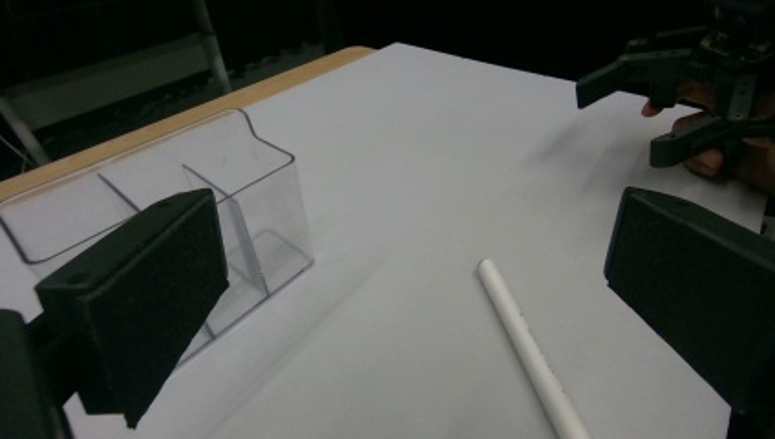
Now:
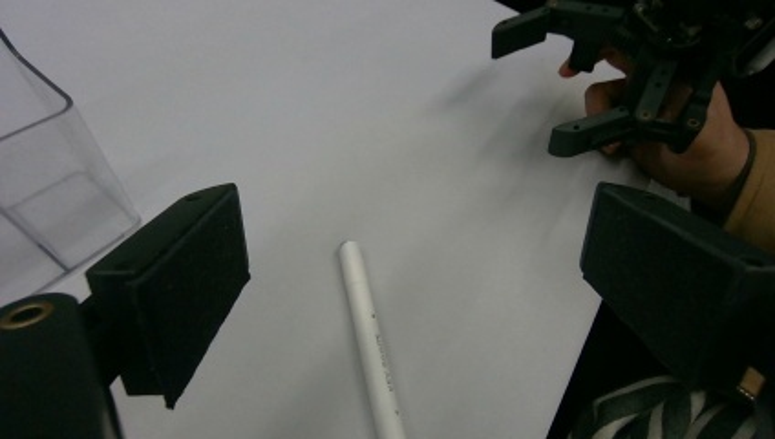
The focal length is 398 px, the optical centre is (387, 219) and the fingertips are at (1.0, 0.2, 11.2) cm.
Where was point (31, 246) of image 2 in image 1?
[241, 279]
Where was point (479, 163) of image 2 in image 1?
[583, 197]
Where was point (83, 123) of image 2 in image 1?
[296, 176]
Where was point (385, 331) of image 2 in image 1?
[533, 329]
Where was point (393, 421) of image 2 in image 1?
[561, 398]
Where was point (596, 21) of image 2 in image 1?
[668, 61]
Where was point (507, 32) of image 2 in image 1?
[588, 84]
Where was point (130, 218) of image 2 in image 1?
[307, 258]
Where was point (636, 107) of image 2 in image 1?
[727, 112]
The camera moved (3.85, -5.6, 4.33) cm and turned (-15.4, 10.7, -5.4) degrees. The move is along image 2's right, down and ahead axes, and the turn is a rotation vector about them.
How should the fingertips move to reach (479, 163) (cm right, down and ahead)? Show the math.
Same point in image 1: (583, 197)
Lens distortion: small
Without the rotation = (583, 197) rotated by (15.4, -10.7, 5.4) degrees = (510, 106)
Parallax in y = 106 − 163 = -57 px
Pixels from centre = 106 − 219 = -113 px
Depth = (focal length × move down − pixels from centre × move ahead) ÷ parallax = (398 × (-5.6) − (-113) × 4.33) ÷ (-57) = (-2228.8 − (-489.29)) ÷ (-57) = -1739.51 ÷ (-57) = 30.5 cm
Right of the camera = (x − centre x) × depth ÷ focal length = (479 − 387) × 30.5 ÷ 398 = 7.1 cm
Down from the camera = (y − centre y) × depth ÷ focal length = (163 − 219) × 30.5 ÷ 398 = -4.3 cm
Offset = (right, down, depth) − fingertips = (7.1, -4.3, 30.5) − (1.0, 0.2, 11.2) = (6.1, -4.5, 19.3) cm
Would closing now pinch that exact spot? no
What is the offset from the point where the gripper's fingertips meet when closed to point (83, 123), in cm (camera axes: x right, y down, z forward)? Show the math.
Same point in image 1: (296, 176)
Lens distortion: small
Without the rotation = (296, 176) rotated by (15.4, -10.7, 5.4) degrees = (213, 41)
Parallax in x = 213 − 83 = 130 px
Pixels from centre = 213 − 387 = -174 px
Depth = (focal length × move right − pixels from centre × move ahead) ÷ parallax = (398 × 3.85 − (-174) × 4.33) ÷ 130 = (1532.3 − (-753.42)) ÷ 130 = 2285.72 ÷ 130 = 17.6 cm
Right of the camera ≈ -13.6 cm
Down from the camera ≈ -4.3 cm
Offset = (right, down, depth) − fingertips = (-13.6, -4.3, 17.6) − (1.0, 0.2, 11.2) = (-14.6, -4.5, 6.4) cm
Would closing now pinch that exact spot? no
